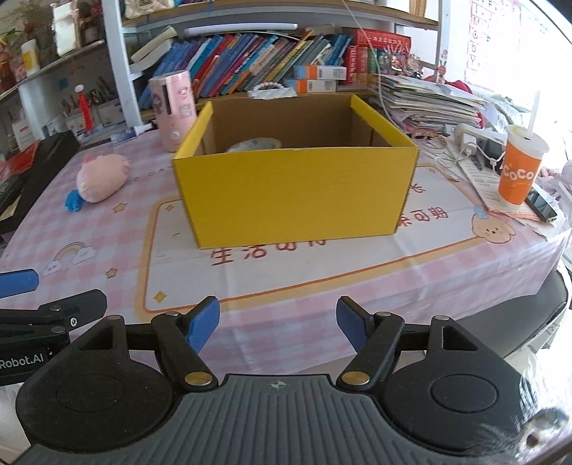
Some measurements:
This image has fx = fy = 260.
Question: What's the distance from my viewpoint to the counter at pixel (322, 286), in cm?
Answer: 26.7 cm

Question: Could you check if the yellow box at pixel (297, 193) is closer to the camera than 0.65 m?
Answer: yes

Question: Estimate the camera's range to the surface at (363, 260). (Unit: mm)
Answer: 289 mm

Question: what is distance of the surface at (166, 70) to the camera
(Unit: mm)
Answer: 616 mm

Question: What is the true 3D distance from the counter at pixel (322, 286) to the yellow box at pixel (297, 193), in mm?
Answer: 97 mm

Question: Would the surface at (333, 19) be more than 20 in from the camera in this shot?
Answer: yes

